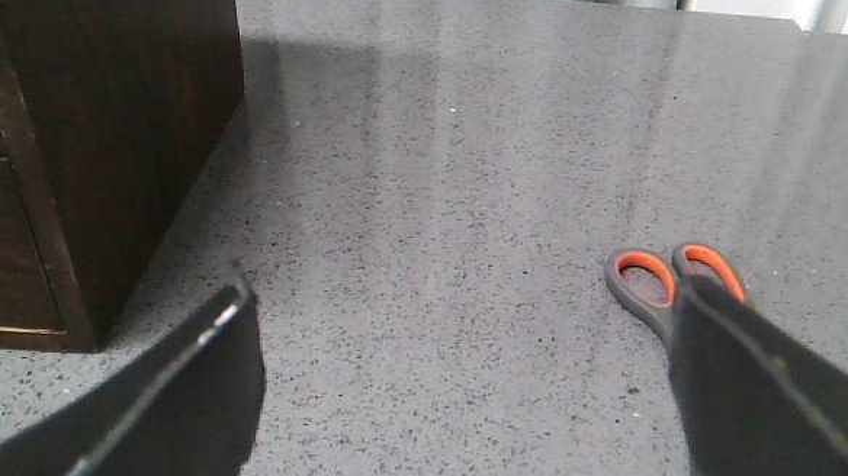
How far are the pincers' tips from the scissors @ (657, 314)? Measure in inches. Format: JSON
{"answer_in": 11.3}
What direction, left or right, puts the gripper in line with the drawer @ (26, 304)? Format: JSON
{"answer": "left"}
Determine if the end effector, advanced 3 inches along its pointing direction, would still be short of the drawer @ (26, 304). Format: JSON
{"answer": true}
